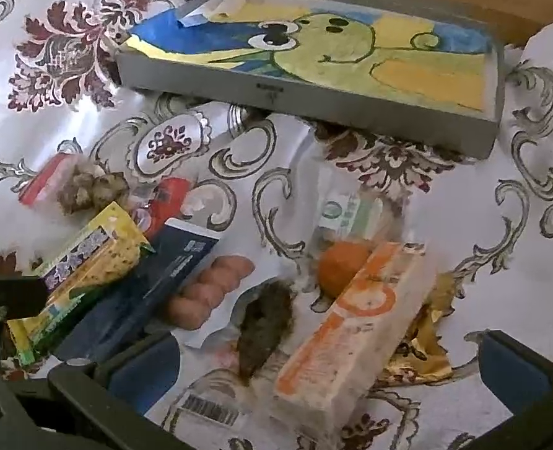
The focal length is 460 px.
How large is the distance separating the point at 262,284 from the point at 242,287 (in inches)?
0.48

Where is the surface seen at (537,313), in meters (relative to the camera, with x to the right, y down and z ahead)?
(0.153, 0.053, 0.239)

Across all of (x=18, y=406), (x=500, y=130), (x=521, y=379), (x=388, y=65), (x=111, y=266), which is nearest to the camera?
(x=18, y=406)

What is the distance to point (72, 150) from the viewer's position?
15.43 inches

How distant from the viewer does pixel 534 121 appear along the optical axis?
365mm

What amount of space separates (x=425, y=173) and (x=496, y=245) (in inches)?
2.97

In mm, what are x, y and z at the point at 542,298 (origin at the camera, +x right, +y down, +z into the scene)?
(162, 46, 248)

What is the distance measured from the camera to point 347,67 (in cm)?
43.7

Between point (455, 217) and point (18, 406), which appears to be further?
point (455, 217)

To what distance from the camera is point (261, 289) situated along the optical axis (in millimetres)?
277

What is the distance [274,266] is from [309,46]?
28.2cm

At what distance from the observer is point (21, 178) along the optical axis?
35.7 centimetres

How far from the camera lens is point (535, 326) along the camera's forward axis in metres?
0.230

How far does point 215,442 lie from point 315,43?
1.373ft

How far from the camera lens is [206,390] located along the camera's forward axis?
220 millimetres

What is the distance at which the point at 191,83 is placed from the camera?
393 millimetres

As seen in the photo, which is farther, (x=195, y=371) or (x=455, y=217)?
(x=455, y=217)

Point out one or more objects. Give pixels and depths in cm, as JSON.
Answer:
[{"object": "orange-and-white bar packet", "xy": [355, 330], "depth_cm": 21.9}, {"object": "tray", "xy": [300, 100], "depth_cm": 36.1}]
